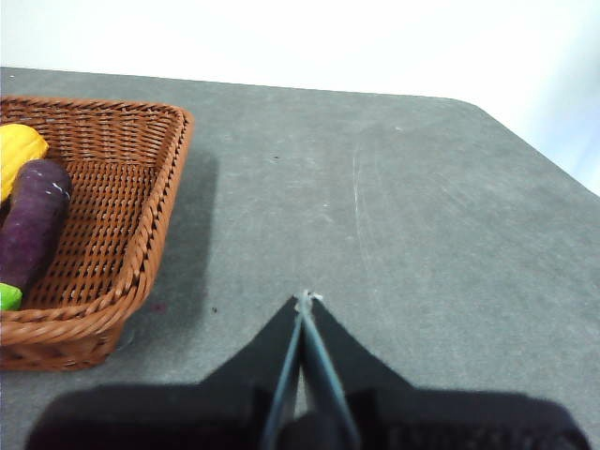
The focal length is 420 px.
<question>Taking the purple eggplant at column 33, row 225 as the reference, how far behind it is point column 179, row 122 in depth? Roughly is fine. Tell me briefly.</question>
<answer>About 123 mm.</answer>
<question>Compare the depth of the basket at column 141, row 225 and the corn at column 17, row 151. Which is farther? Tell me briefly.</question>
<answer>I'd go with the corn.</answer>
<question>Which of point column 273, row 352 and point column 112, row 256 is at the front, depth-wise? Tell me briefly.</question>
<answer>I'd say point column 273, row 352.</answer>
<question>So which is further, point column 418, row 89 or point column 573, row 276? Tell me briefly.</question>
<answer>I think point column 418, row 89.</answer>
<question>In this image, which is closer: point column 555, row 351 or point column 567, row 18? Tell me briefly.</question>
<answer>Point column 555, row 351 is closer.</answer>
